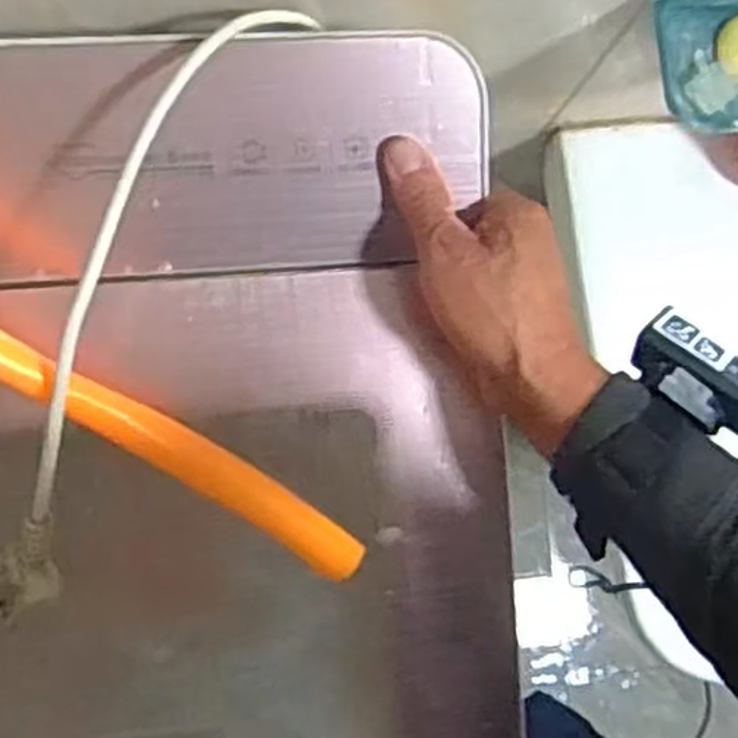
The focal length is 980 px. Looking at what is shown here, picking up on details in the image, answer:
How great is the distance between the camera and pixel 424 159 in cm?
48.5

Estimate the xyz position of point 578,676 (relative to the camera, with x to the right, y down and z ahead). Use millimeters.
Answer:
(323, 472, 1527)

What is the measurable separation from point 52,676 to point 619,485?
1.062 feet

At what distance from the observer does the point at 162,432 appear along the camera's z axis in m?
0.462

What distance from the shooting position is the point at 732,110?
531 millimetres

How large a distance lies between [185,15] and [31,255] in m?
0.146

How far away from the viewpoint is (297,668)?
54.9 cm

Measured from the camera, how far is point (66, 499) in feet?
1.779

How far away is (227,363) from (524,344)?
15.4cm

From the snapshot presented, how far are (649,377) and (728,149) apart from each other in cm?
34.7

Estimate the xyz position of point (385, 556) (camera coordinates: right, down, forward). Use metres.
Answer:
(0.009, 0.099, 0.527)

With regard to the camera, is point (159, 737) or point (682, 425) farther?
point (159, 737)

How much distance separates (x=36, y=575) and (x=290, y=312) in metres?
0.176

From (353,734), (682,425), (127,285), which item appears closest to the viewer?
(682,425)

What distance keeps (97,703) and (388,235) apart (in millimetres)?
301

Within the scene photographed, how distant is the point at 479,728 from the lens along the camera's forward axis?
53.4cm

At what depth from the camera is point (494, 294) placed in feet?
1.501

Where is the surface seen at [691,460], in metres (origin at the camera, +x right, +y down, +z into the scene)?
(0.142, 0.040, 0.432)

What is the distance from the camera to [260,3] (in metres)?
0.498

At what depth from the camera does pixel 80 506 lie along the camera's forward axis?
1.782 ft

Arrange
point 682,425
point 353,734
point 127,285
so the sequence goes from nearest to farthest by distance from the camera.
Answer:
point 682,425
point 127,285
point 353,734

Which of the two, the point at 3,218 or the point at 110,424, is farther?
the point at 3,218

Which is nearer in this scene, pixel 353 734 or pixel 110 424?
pixel 110 424
